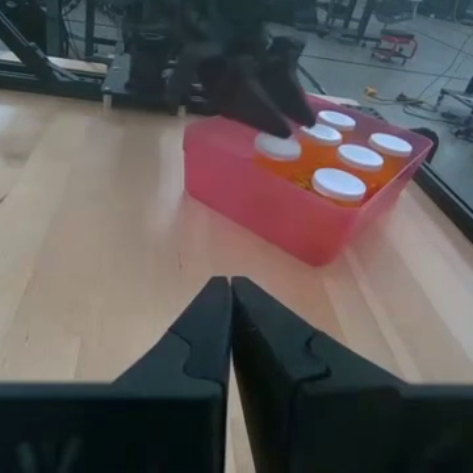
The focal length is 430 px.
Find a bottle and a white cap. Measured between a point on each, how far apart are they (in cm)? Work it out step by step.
Bottle: at (394, 149), depth ≈ 45.2 cm
White cap: at (337, 183), depth ≈ 36.9 cm
Difference across the image ≈ 10.3 cm
Depth difference = 45.2 − 36.9 = 8.3 cm
Distance = √(difference across the image² + depth difference²) = √(10.3² + 8.3²) = 13.2 cm
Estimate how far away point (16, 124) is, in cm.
53.3
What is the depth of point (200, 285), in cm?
34.0
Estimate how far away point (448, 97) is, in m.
3.85
